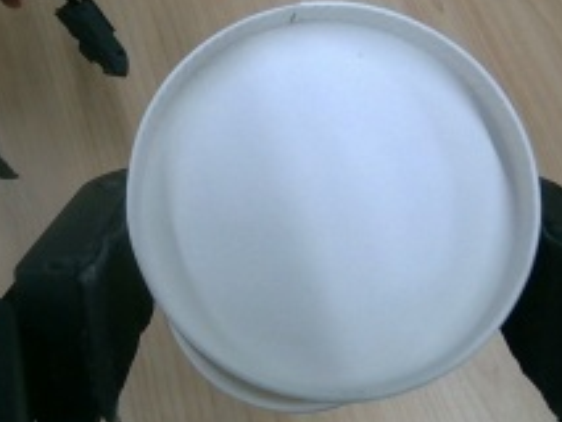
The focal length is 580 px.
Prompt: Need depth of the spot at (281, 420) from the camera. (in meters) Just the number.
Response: 0.290

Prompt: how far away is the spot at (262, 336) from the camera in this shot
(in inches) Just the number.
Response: 2.9

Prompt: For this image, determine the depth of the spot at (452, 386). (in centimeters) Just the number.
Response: 29.3

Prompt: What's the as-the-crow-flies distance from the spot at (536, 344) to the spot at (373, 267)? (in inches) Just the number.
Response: 1.1

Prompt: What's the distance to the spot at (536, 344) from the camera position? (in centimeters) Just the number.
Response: 8.4

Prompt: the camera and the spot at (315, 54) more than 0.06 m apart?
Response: Yes

